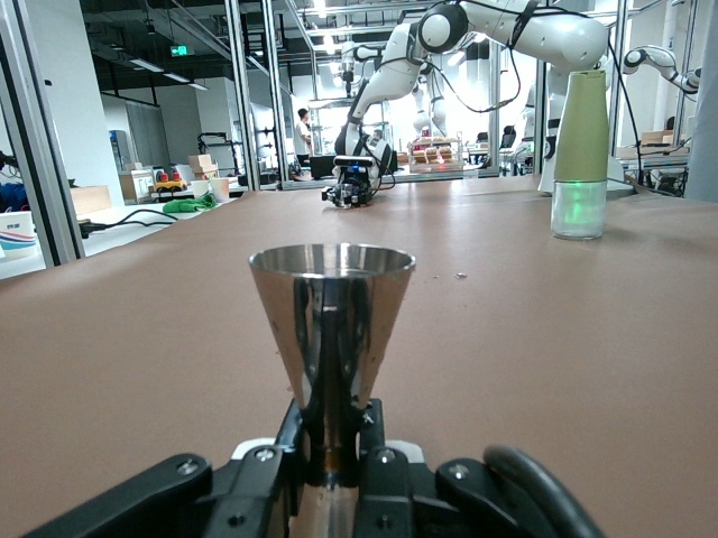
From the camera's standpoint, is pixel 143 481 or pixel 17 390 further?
pixel 17 390

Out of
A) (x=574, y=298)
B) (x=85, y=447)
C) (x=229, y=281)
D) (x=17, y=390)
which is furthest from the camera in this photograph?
(x=229, y=281)

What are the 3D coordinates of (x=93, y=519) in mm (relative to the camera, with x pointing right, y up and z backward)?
(-56, -51, -89)

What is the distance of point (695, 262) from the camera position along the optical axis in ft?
1.600

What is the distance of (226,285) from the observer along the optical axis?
53.4 centimetres

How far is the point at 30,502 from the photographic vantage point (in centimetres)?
20.4

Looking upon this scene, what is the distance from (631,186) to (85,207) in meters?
1.779

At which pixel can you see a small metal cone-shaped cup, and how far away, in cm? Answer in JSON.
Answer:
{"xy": [330, 336], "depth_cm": 10.4}

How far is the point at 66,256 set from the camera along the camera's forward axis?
65.8 cm

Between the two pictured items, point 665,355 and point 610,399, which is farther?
point 665,355

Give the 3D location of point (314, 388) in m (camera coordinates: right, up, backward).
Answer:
(-0.012, -0.029, -0.111)

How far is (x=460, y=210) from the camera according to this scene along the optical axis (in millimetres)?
981

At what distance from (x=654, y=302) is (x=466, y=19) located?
0.896 meters

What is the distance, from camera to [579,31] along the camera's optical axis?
0.929 m

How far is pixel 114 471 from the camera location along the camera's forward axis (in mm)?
220

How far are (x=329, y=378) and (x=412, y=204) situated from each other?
106.5 cm

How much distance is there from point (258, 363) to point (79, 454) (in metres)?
0.122

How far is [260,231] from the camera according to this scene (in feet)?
2.923
